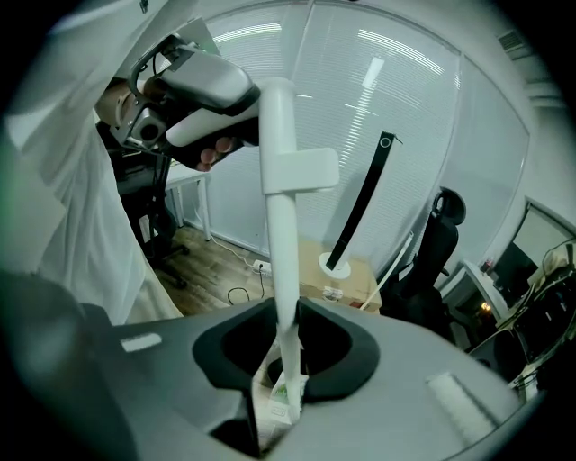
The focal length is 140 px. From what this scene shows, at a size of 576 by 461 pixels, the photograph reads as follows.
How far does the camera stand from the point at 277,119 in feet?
0.237

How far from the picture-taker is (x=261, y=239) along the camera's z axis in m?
1.344

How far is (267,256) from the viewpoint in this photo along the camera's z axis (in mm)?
1395

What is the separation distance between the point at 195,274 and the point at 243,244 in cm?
56.0

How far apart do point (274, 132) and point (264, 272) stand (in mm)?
1243

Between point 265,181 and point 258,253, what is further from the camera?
point 258,253

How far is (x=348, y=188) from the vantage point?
0.913 metres

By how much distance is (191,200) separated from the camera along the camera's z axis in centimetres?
136.5

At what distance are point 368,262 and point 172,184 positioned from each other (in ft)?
5.512

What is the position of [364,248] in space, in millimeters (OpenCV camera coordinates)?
(655, 139, 1063)

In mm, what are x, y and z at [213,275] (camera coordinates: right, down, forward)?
(-637, 388, 1081)

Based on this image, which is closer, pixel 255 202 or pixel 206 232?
pixel 255 202

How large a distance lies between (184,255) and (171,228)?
501 millimetres

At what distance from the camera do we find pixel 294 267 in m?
0.096

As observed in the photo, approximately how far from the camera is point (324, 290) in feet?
2.463

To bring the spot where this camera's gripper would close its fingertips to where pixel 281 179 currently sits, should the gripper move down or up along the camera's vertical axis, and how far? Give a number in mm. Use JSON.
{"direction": "up", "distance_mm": 84}

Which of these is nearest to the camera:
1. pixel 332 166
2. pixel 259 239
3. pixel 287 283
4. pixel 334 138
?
pixel 332 166

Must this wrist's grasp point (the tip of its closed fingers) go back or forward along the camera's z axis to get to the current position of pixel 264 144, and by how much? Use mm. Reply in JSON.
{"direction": "back", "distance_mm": 29}

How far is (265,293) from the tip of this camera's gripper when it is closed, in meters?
1.071

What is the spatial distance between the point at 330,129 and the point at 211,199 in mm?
1237

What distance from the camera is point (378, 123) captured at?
0.649m

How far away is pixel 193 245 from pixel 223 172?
2.751 ft

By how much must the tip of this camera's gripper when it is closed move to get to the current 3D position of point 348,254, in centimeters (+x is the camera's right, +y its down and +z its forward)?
(40.0, 9.1, 70.9)

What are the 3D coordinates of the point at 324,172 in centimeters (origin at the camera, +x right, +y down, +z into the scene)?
(2.1, -3.3, 7.1)

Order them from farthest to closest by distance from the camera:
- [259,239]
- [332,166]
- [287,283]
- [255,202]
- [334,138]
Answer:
[259,239] > [255,202] > [334,138] > [287,283] > [332,166]

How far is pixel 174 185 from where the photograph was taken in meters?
0.788
